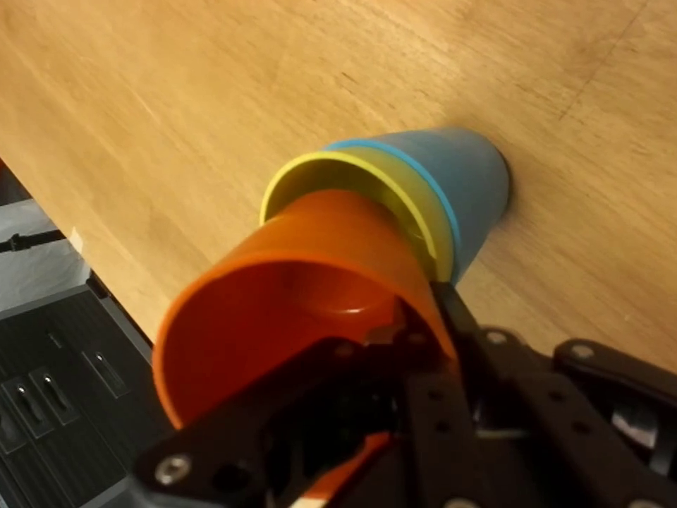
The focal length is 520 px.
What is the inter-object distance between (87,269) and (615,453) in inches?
88.74

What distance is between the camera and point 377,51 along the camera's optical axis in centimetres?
27.2

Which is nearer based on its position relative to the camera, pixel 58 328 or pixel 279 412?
pixel 279 412

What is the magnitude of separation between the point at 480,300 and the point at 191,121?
0.244 meters

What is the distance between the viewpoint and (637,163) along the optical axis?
215 millimetres

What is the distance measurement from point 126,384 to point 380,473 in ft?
5.474

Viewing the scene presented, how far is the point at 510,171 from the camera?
24.7 cm

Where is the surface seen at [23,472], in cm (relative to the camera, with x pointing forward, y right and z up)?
(129.5, -79.9, -55.4)

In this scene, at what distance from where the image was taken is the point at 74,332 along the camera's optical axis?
1.638m

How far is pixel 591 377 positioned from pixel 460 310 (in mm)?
40

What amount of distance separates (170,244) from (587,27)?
34.6 centimetres

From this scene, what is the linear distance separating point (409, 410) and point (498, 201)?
0.523 ft

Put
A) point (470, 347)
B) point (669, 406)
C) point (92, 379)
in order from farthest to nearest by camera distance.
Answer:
point (92, 379) > point (470, 347) > point (669, 406)

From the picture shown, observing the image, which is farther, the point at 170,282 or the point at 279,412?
the point at 170,282

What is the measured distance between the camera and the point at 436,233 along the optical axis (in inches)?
6.58

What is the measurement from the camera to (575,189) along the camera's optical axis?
232 millimetres

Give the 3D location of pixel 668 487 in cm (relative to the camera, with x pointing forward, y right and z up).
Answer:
(7.4, 4.7, -3.3)

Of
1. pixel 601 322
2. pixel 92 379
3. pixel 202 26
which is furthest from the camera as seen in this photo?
pixel 92 379

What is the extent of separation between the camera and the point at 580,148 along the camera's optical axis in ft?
0.743

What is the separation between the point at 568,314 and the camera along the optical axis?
249mm

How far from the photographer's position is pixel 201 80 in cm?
36.0

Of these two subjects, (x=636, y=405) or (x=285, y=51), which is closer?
(x=636, y=405)

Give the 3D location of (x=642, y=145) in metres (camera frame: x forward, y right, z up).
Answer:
(0.212, 0.123, 0.044)
